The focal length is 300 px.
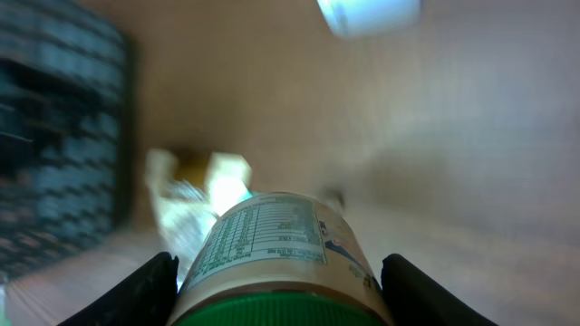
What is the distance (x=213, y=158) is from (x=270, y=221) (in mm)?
321

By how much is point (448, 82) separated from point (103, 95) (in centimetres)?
42.7

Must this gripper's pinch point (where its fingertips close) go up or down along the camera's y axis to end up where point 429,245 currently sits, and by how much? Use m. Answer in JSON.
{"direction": "down", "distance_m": 0.047}

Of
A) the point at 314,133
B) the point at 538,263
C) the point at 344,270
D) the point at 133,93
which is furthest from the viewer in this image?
the point at 133,93

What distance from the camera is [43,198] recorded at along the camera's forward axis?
0.35m

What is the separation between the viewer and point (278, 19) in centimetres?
35.3

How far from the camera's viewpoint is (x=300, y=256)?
74mm

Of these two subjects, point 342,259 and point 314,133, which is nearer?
point 342,259

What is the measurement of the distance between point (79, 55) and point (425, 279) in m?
0.45

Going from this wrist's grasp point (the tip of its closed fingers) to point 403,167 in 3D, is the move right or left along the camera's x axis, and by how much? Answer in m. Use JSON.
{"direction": "right", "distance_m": 0.116}

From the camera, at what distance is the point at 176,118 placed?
42.9cm

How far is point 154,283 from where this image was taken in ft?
0.25

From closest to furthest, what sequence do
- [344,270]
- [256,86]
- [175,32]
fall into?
[344,270], [256,86], [175,32]

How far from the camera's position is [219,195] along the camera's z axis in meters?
0.37

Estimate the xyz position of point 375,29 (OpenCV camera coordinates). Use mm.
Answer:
(91, -136, 302)

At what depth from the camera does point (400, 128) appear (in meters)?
0.29

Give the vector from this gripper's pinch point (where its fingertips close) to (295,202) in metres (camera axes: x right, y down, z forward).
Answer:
(0.003, -0.021, 0.006)

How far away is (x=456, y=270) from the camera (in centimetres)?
27.2

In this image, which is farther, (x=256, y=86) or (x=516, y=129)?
(x=256, y=86)

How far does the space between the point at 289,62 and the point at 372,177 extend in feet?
0.54

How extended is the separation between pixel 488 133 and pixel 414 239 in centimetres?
11.9

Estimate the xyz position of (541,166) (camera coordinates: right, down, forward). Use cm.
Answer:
(21.3, 0.4, 24.3)

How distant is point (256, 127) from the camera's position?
1.207 ft

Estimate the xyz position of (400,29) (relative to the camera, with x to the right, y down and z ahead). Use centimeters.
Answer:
(11.3, -13.2, 29.2)

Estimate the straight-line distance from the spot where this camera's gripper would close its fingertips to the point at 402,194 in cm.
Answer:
22.9

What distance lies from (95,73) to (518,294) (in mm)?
533

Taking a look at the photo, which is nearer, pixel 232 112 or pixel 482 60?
pixel 482 60
